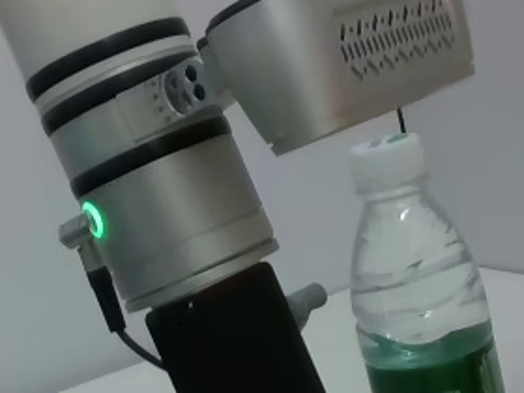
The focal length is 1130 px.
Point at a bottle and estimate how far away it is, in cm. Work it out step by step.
Location: (420, 300)
Edges: (359, 345), (490, 318)
Apparent size = √((490 − 359)² + (345 − 318)²) = 134 px
Physical size ≈ 5.9 cm
Distance from the camera = focal length × physical size / apparent size = 1130 × 5.9 / 134 = 49.8 cm
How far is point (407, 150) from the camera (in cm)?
48.2
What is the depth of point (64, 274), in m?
0.94
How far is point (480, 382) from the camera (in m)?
0.50
